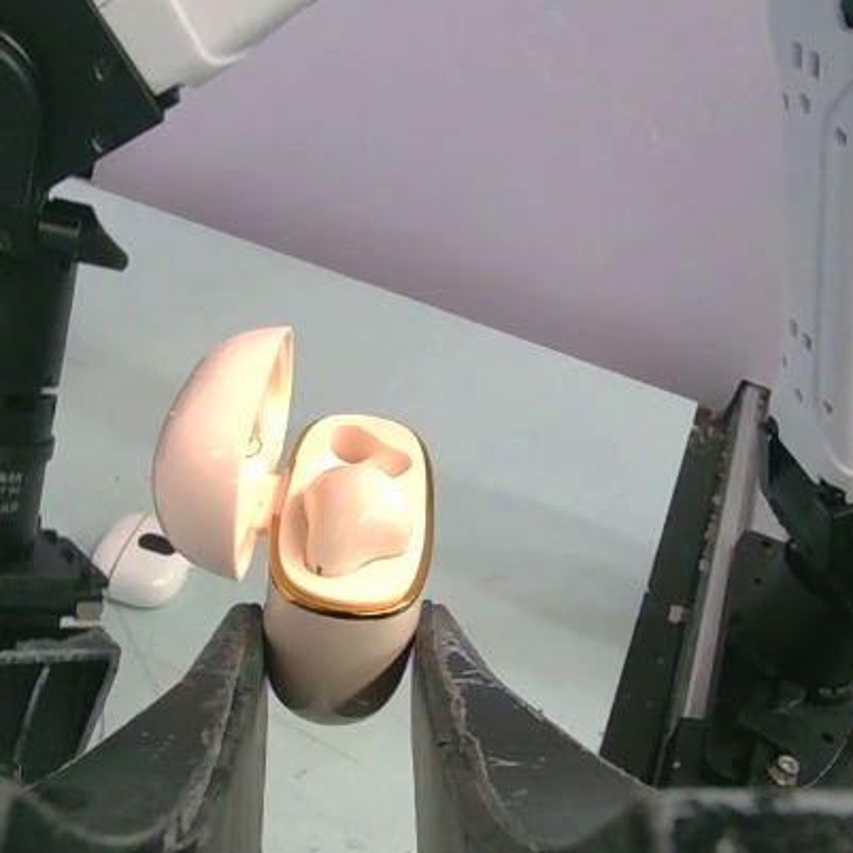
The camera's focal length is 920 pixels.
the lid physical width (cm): 1.7
